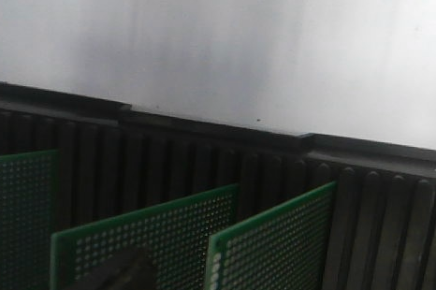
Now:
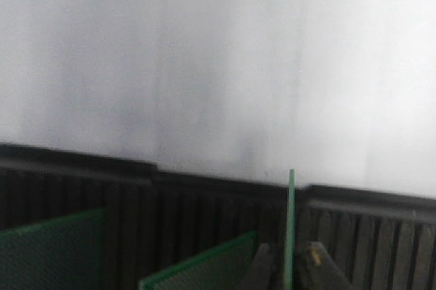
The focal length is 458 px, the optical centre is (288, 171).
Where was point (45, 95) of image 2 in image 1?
[5, 24]
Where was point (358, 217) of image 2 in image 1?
[365, 171]
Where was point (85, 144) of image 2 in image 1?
[49, 81]
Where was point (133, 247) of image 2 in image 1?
[91, 199]
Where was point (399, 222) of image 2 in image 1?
[417, 179]
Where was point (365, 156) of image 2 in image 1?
[378, 101]
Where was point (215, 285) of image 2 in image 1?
[177, 244]
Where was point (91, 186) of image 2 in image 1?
[42, 123]
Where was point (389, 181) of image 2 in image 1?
[407, 133]
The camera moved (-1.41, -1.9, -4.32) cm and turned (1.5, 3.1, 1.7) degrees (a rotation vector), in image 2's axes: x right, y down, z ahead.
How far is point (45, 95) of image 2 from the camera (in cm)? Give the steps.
Match in image 1: (5, 24)
Lens distortion: small
With the camera's turn undone = (5, 24) rotated by (-1.5, -3.1, -1.7) degrees = (-32, 41)
Parallax in x = -32 - 45 = -77 px
Pixels from centre = -32 - 288 = -320 px
Depth = (focal length · move right - pixels from centre · move ahead) / parallax = (458 · (-1.41) - (-320) · (-4.32)) / (-77) = (-645.78 - 1382.4) / (-77) = -2028.18 / (-77) = 26.3 cm
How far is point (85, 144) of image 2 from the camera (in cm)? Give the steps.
Match in image 1: (49, 81)
Lens distortion: small
With the camera's turn undone = (49, 81) rotated by (-1.5, -3.1, -1.7) degrees = (15, 99)
Parallax in x = 15 - 85 = -70 px
Pixels from centre = 15 - 288 = -273 px
Depth = (focal length · move right - pixels from centre · move ahead) / parallax = (458 · (-1.41) - (-273) · (-4.32)) / (-70) = (-645.78 - 1179.36) / (-70) = -1825.14 / (-70) = 26.1 cm
